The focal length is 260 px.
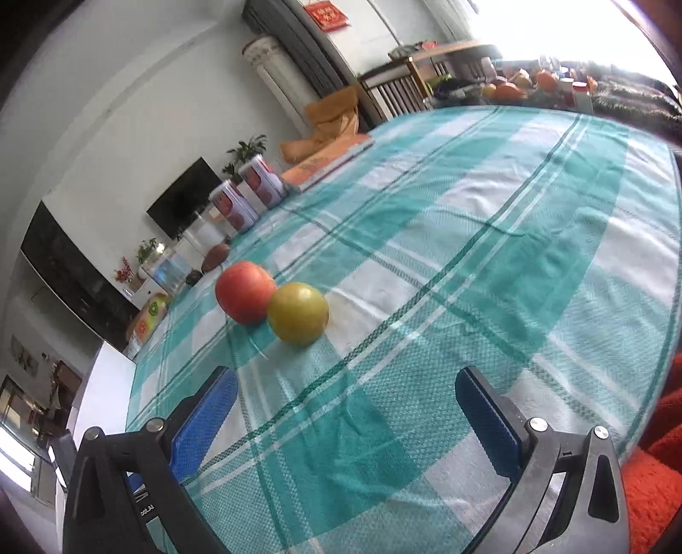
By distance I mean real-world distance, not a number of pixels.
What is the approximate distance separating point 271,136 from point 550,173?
3000 mm

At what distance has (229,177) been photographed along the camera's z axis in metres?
2.49

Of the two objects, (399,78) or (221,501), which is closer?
(221,501)

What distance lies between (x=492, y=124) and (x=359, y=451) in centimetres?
48.1

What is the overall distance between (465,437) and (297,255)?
0.931 ft

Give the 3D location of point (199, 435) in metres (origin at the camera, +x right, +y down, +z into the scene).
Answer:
(-0.050, 0.049, 0.071)

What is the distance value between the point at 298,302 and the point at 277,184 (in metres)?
0.45

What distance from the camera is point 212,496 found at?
0.487 ft

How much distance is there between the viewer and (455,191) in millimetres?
251

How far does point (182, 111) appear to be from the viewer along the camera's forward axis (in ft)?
6.34

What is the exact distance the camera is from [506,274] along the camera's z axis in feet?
0.51

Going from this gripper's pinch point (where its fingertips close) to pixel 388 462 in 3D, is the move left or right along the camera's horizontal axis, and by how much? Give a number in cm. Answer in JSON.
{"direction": "right", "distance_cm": 2.2}

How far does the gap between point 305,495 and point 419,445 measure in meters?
0.08

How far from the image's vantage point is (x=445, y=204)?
0.24m

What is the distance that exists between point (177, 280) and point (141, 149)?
9.066 ft

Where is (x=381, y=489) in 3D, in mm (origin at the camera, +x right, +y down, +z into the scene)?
(19, 104, 110)

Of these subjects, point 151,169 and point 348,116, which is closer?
point 348,116

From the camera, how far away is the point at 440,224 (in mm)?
228

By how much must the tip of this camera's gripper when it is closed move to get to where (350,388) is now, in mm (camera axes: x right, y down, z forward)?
(2, 26, 37)

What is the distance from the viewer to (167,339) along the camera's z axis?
0.42m

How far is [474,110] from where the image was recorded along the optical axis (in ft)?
1.31

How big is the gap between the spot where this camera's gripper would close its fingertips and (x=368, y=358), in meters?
0.05

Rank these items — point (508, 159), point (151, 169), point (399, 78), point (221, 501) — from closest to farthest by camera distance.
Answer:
point (221, 501) < point (508, 159) < point (399, 78) < point (151, 169)

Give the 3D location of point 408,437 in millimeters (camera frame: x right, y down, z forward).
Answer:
(34, 79, 125)

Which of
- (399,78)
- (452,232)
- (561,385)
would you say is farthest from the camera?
(399,78)

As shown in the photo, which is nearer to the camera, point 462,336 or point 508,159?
point 462,336

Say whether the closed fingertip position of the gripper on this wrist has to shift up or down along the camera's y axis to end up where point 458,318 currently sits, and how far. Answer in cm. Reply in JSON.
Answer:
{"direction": "up", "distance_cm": 2.1}
